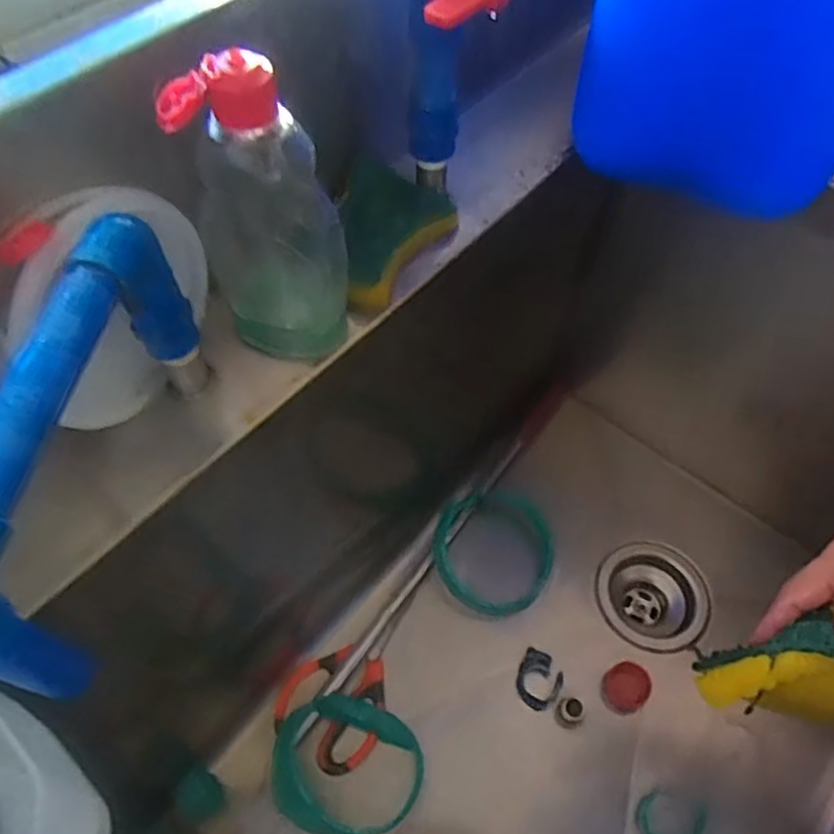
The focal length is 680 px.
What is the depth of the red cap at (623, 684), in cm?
64.4
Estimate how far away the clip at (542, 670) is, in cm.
65.4
